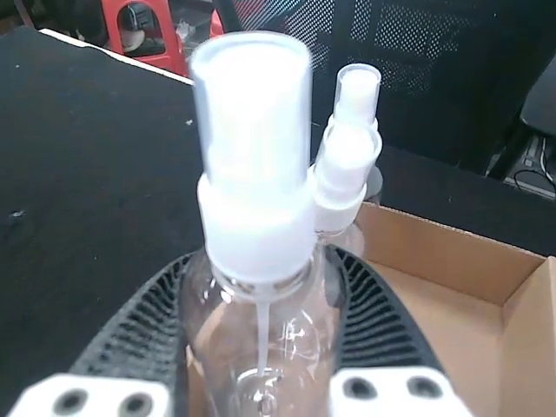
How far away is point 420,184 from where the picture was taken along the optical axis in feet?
1.085

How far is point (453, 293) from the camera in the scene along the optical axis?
260 millimetres

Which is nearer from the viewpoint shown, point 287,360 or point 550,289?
point 287,360

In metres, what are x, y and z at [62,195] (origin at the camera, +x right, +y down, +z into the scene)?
(-0.172, -0.006, 0.322)

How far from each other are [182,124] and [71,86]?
159mm

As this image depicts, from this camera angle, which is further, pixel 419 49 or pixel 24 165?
pixel 419 49

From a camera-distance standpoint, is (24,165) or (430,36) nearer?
(24,165)

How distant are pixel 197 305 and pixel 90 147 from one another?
0.315 m

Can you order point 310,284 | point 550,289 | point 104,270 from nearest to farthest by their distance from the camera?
1. point 310,284
2. point 550,289
3. point 104,270

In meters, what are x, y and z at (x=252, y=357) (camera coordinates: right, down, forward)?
(-0.005, 0.039, 0.101)

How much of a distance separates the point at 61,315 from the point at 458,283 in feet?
0.833

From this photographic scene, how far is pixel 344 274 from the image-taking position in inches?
4.31

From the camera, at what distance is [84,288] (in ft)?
0.855

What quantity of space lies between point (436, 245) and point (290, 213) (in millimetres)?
200

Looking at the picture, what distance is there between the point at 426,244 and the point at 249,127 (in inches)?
8.54

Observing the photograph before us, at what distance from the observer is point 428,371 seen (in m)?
0.080

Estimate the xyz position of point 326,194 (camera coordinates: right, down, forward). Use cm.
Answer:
(2.1, -0.4, 15.5)

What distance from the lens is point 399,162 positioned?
0.350 metres

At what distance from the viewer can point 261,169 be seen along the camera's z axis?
7.4 centimetres

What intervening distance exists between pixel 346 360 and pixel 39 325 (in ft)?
0.747

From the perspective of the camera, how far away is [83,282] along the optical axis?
26.4 cm

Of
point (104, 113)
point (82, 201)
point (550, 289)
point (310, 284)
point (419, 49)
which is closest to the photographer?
point (310, 284)

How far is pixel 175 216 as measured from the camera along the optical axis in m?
0.304
